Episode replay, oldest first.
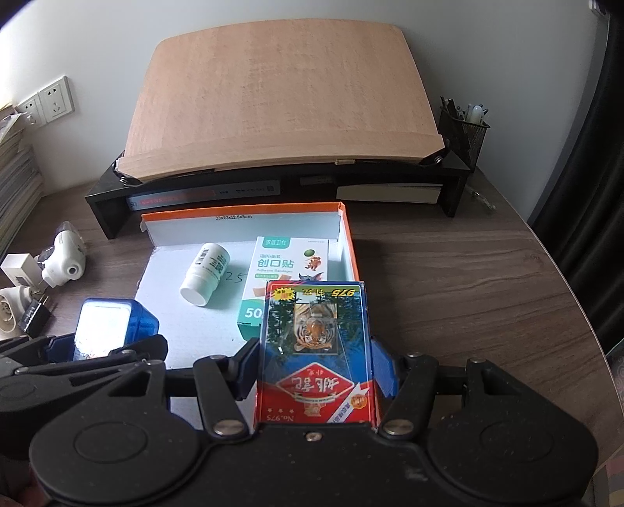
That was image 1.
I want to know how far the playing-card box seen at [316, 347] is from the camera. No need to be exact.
Approx. 13 cm.
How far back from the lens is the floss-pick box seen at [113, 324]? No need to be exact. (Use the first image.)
Approx. 15 cm.
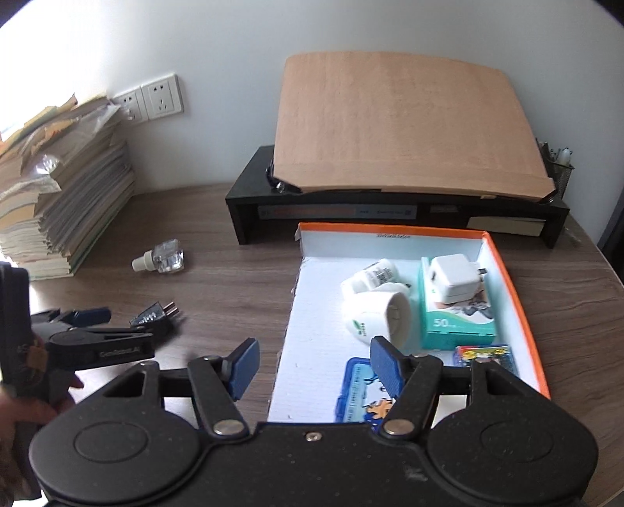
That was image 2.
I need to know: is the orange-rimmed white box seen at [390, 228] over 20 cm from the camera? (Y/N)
Y.
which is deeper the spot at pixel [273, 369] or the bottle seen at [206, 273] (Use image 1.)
The bottle seen at [206, 273].
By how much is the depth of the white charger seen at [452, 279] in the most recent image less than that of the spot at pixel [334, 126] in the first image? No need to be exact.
6 cm.
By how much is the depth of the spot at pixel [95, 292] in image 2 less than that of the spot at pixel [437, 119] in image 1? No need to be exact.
10 cm.
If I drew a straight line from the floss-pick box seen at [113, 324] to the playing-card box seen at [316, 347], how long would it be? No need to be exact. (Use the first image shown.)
Approx. 13 cm.
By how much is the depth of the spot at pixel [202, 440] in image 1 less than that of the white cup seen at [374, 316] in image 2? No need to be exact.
17 cm.
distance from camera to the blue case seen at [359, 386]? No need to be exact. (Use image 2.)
Approx. 20 cm.
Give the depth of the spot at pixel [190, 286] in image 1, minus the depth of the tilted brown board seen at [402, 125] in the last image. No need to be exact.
-9 cm.
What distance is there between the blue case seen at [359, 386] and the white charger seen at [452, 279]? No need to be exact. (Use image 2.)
Approx. 12 cm.
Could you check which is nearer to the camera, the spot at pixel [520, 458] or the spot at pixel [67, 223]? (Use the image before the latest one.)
The spot at pixel [520, 458].
